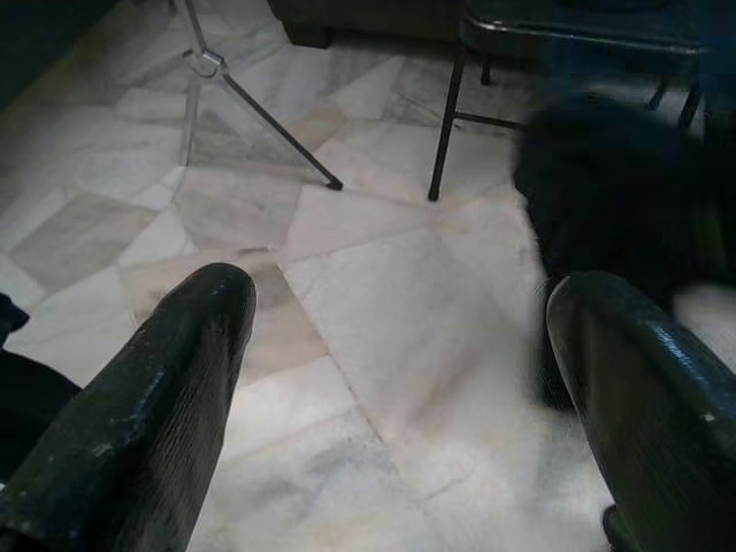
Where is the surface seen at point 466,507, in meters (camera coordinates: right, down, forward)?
(0.151, 0.348, 0.702)

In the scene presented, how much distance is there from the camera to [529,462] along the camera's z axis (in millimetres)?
724

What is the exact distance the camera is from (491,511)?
69.6cm

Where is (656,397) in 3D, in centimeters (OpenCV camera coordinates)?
(4.2, 1.7, 6.7)

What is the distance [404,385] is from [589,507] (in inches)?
13.07

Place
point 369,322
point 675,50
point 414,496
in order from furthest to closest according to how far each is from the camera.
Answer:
point 369,322
point 414,496
point 675,50

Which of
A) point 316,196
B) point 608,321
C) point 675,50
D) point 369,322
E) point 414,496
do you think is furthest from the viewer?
point 316,196

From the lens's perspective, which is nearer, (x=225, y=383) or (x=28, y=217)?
(x=225, y=383)

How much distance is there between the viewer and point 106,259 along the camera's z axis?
100.5 cm

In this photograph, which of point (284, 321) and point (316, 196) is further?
point (316, 196)

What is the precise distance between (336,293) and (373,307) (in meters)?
0.079

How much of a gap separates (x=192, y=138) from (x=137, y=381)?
3.748 ft

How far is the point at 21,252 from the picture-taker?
1043mm

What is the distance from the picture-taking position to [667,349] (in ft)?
0.227

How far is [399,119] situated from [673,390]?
1141 mm

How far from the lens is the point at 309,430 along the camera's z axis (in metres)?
0.787

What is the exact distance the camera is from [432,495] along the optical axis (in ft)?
2.369

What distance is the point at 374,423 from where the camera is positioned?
783mm

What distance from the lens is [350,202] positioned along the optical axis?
3.329 ft

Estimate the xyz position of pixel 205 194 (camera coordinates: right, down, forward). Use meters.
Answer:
(-0.377, -0.196, 1.071)

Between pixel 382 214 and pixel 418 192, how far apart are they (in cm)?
9.6

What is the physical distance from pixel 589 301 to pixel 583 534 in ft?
2.431

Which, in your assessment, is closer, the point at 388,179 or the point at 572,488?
the point at 572,488
